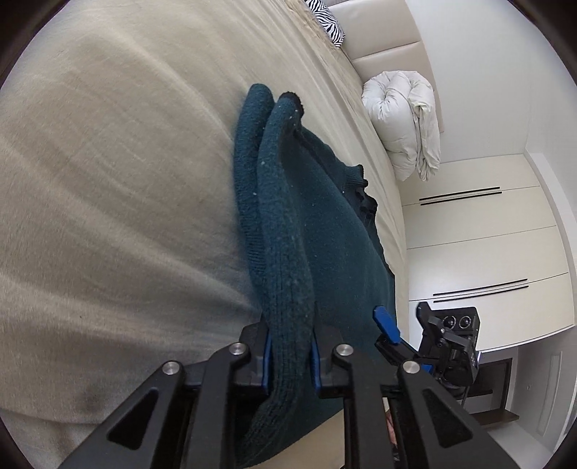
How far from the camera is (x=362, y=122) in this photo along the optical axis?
2.271 ft

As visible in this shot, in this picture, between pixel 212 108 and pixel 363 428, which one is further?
pixel 212 108

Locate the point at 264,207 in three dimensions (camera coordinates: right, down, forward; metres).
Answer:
(-0.011, -0.019, 0.104)

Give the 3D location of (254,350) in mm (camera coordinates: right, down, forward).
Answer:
(-13, 40, 78)

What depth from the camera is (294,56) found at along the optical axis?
23.9 cm

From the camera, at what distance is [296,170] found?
6.24 inches

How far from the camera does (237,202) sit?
4.48 inches

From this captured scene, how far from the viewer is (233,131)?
0.12 m

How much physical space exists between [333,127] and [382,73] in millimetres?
1321

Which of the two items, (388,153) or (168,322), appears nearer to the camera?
(168,322)

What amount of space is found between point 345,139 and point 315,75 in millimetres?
136

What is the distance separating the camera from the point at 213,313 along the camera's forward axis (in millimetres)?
94

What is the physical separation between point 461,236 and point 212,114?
6.862 feet

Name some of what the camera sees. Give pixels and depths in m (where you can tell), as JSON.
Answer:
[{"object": "beige bed", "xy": [108, 180], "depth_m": 0.058}, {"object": "dark teal knitted sweater", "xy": [324, 231]}, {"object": "rolled white duvet", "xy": [403, 119], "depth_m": 0.878}, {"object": "zebra-print pillow", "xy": [324, 18]}]

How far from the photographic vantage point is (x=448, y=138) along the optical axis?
1505 millimetres

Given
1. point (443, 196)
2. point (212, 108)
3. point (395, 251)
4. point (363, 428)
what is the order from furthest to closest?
point (443, 196) → point (395, 251) → point (212, 108) → point (363, 428)

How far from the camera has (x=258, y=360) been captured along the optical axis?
7.3 cm

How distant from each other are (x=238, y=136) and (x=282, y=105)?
0.05 metres
